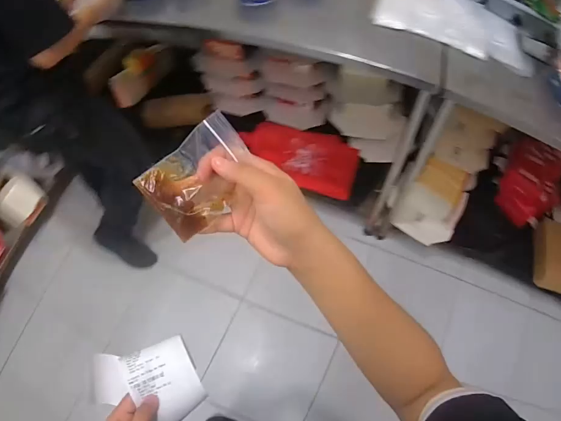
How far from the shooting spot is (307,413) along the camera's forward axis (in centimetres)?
119.7

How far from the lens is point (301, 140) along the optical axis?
1543 mm

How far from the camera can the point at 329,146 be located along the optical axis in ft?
5.007

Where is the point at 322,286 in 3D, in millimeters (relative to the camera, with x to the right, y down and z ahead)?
(37, 64, 315)

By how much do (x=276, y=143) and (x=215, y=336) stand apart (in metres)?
0.798

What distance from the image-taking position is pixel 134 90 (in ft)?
5.318

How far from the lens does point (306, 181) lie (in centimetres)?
151.9

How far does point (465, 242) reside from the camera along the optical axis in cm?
142.6

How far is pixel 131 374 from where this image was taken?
35.7cm

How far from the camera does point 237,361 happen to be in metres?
1.292

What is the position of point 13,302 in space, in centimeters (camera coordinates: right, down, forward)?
(-112.9, 40.0, 127.9)

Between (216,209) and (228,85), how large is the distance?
132.8cm

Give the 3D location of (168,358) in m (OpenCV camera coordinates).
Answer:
(-0.116, 0.159, 0.369)

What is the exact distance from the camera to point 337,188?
4.817 feet

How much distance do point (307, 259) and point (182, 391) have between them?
205 mm
